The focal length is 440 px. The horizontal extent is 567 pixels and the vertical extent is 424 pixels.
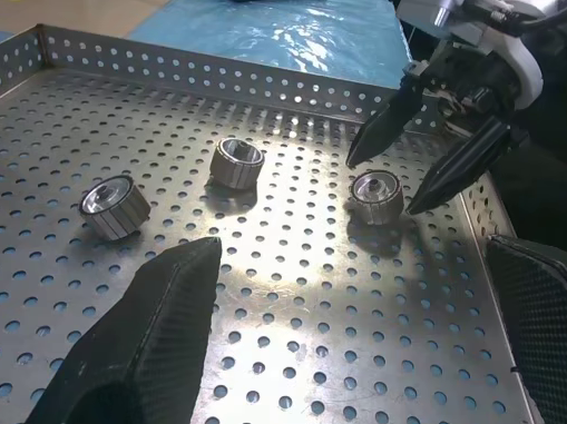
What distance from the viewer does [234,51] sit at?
1.714ft

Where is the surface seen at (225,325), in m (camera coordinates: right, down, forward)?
(-0.030, 0.059, 0.229)

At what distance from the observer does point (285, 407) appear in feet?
0.650

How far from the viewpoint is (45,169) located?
1.031ft

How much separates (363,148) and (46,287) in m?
0.232

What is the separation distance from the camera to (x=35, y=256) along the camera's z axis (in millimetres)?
255

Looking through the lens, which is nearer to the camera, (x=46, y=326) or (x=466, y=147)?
(x=46, y=326)

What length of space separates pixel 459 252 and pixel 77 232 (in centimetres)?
24.6

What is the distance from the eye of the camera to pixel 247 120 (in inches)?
15.89

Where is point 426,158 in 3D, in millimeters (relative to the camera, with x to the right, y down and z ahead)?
(127, -48, 388)

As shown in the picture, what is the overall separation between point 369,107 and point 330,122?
0.153ft

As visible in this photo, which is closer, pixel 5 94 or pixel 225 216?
pixel 225 216

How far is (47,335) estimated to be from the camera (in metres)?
0.216

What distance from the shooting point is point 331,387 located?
20.7cm

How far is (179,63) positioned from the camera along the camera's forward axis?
1.409 ft

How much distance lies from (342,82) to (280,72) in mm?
61

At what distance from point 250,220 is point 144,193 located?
0.252ft

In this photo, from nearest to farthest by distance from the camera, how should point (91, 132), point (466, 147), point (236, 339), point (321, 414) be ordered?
point (321, 414) → point (236, 339) → point (466, 147) → point (91, 132)

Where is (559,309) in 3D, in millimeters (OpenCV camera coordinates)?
(47, 17, 73)

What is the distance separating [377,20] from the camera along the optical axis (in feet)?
2.413

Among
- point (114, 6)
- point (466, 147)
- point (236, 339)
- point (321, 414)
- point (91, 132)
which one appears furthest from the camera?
point (114, 6)

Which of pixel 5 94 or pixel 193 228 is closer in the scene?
pixel 193 228

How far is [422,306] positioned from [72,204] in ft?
0.751
